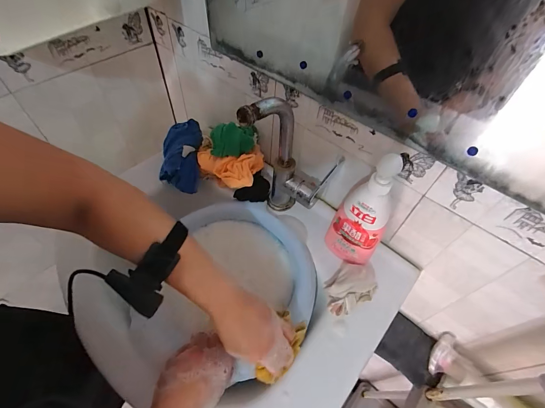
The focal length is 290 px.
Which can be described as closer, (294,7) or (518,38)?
(518,38)

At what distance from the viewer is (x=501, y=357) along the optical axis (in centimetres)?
52.6

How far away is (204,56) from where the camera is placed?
22.91 inches

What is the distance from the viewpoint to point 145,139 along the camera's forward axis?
0.799 meters

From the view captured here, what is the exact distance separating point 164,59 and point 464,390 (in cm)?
91.0

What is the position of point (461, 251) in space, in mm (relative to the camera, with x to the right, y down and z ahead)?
(293, 74, 446)

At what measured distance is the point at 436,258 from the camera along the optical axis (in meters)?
0.493

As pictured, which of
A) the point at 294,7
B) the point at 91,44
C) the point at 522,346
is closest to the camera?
the point at 522,346

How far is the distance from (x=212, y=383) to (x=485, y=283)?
0.435m

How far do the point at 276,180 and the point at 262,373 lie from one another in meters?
0.314

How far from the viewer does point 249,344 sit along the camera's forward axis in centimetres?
35.8

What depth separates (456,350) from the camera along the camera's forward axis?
588 mm

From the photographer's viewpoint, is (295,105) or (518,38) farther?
(295,105)

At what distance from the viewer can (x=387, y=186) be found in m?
0.382

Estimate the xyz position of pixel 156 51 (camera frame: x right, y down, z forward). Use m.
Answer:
(-0.273, -0.359, 0.673)

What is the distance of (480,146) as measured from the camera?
13.34 inches

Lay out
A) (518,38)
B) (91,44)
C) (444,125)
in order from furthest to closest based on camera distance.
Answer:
(91,44) → (444,125) → (518,38)

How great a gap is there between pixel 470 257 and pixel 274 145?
418mm

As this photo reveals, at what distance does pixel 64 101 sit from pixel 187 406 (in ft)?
1.982

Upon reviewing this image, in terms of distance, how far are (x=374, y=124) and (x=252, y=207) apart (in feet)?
0.899

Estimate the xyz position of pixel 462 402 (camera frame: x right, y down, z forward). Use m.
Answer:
(0.425, 0.444, 0.642)

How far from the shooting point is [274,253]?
55.1cm

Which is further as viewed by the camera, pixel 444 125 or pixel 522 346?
pixel 522 346
